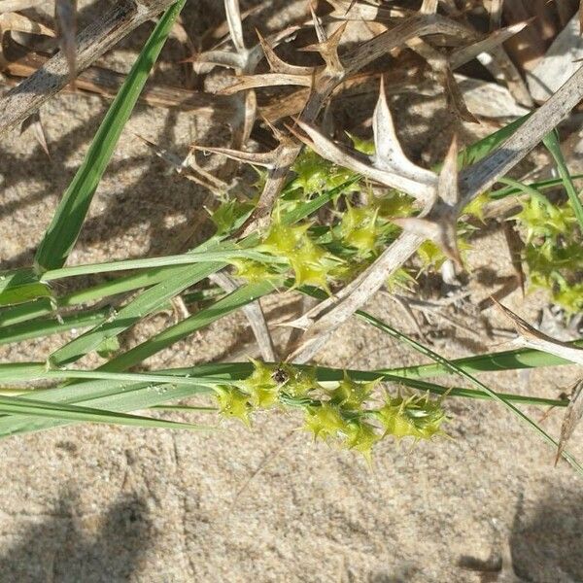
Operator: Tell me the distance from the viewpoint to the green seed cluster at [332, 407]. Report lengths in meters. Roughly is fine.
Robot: Its depth is about 0.21 meters.
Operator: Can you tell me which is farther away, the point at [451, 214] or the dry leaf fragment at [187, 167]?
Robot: My answer is the dry leaf fragment at [187, 167].
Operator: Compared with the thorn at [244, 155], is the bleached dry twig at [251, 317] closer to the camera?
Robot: No
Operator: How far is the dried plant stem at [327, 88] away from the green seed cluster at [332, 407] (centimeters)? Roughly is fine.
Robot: The distance is about 6 centimeters.
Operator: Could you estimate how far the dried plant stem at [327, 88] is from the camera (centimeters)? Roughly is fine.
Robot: 23 centimeters or so.
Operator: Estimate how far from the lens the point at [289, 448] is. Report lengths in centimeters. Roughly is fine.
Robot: The camera is 28 centimeters from the point at [289, 448].
